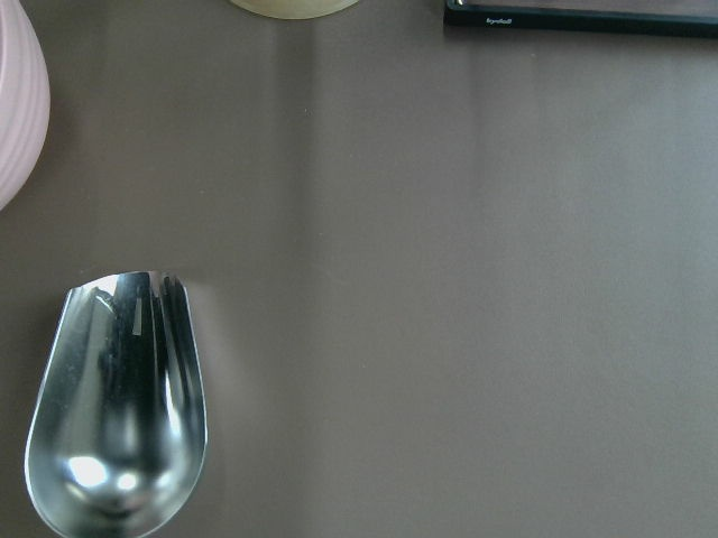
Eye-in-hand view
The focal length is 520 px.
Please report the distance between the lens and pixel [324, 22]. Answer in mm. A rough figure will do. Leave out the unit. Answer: 333
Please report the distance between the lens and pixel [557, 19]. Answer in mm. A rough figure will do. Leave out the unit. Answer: 325
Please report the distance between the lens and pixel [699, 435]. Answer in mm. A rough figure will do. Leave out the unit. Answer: 308
